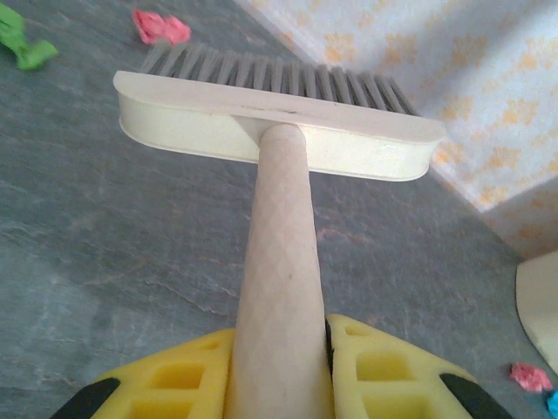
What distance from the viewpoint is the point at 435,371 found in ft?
0.21

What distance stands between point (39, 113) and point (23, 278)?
130 mm

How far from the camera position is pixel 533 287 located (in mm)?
622

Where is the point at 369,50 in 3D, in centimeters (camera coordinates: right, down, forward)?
(14.8, -25.1, 53.5)

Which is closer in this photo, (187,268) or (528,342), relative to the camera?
(187,268)

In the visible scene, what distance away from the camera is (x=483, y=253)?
632 millimetres

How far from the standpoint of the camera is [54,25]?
0.30 meters

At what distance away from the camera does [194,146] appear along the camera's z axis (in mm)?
153

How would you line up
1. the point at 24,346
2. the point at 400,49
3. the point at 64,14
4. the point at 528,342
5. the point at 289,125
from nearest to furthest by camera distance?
1. the point at 289,125
2. the point at 24,346
3. the point at 64,14
4. the point at 400,49
5. the point at 528,342

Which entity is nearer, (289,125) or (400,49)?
(289,125)

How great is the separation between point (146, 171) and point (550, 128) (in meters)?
0.63

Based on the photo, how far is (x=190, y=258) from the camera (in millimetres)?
288

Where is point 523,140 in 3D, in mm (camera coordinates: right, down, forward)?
(428, -119, 584)

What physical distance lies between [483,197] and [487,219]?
5.1 centimetres

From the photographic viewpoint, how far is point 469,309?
0.52 metres

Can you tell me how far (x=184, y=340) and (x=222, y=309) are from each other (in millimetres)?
41

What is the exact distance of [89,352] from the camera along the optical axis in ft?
0.72

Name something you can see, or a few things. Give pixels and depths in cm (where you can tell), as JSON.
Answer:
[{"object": "brush", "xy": [277, 131], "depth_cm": 14.0}, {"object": "blue scrap", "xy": [553, 403]}, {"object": "pink scrap", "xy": [530, 376], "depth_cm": 50.5}]
